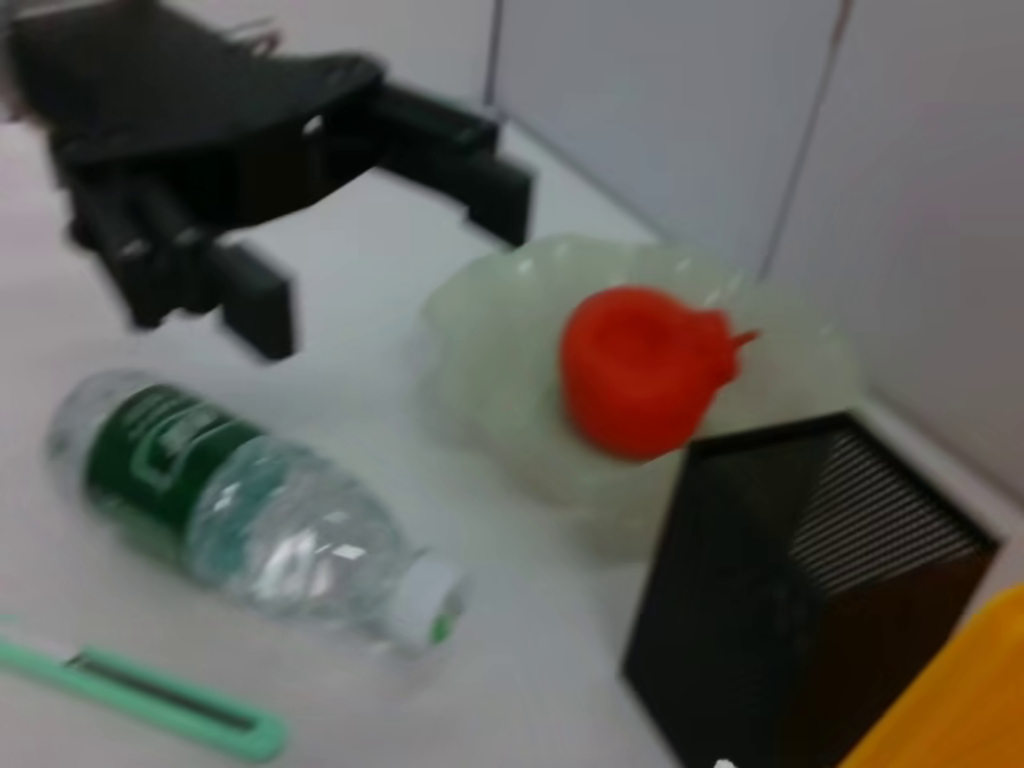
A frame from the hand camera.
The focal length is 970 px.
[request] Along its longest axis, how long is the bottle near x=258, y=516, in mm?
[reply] 181 mm
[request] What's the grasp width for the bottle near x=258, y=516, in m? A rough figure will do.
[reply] 0.06 m
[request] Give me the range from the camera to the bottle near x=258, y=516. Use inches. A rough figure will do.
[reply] 14 in
